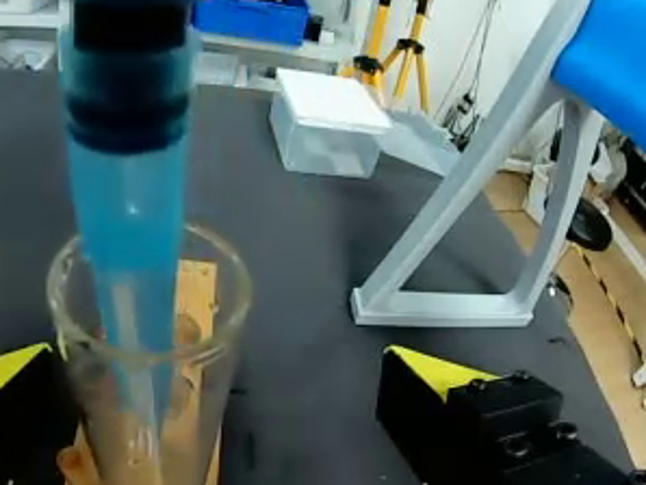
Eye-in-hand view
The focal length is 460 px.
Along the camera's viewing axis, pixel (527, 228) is 2.1 m out.
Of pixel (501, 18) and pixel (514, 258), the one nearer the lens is pixel (514, 258).
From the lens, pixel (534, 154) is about 2.7 m away.
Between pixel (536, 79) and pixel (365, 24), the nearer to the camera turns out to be pixel (536, 79).
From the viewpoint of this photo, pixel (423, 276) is 0.4 m away.
